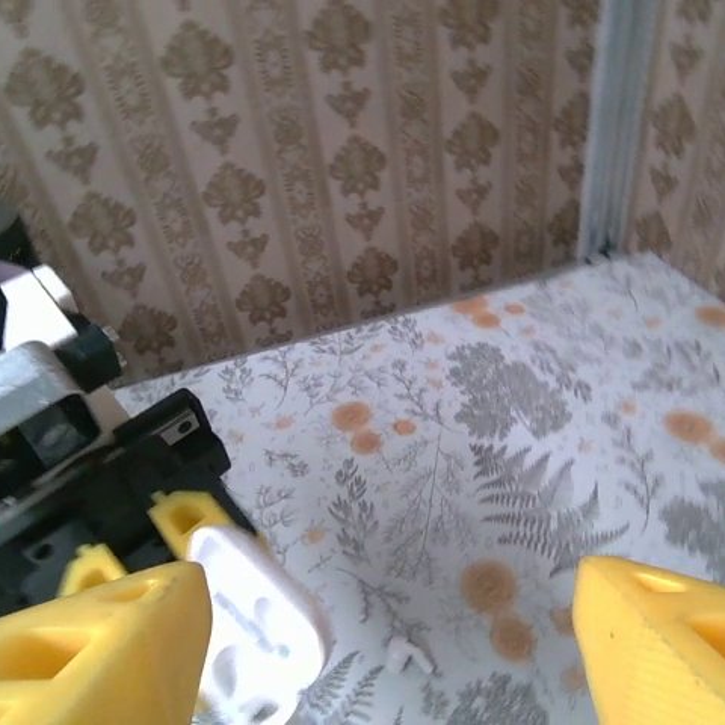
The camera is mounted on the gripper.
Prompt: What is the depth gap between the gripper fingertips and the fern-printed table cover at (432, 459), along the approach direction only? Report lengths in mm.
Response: Approximately 366 mm.

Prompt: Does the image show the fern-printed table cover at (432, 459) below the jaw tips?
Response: No.

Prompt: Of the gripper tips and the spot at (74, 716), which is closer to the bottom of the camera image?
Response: The spot at (74, 716).

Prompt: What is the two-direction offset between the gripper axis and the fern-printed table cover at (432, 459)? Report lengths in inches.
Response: Right by 1.7 in, then down by 8.9 in.

